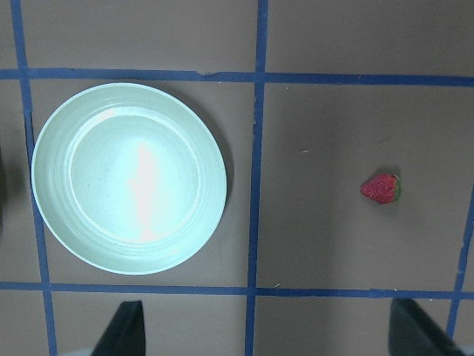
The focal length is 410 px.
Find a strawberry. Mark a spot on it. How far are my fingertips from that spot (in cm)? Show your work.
Where the fingertips would meet: pixel (266, 308), depth: about 15.9 cm
Strawberry: pixel (382, 188), depth: about 41.3 cm
Forward = object depth - fingertip depth = 41.3 - 15.9 = 25.4 cm
Right of the fingertips: about 13.6 cm
Down from the fingertips: about -5.9 cm
Distance = sqrt(forward^2 + right^2 + down^2) = sqrt(25.4^2 + 13.6^2 + (-5.9)^2) = 29.4 cm
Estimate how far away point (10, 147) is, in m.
0.43
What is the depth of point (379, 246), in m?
0.46
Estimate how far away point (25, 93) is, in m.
0.41
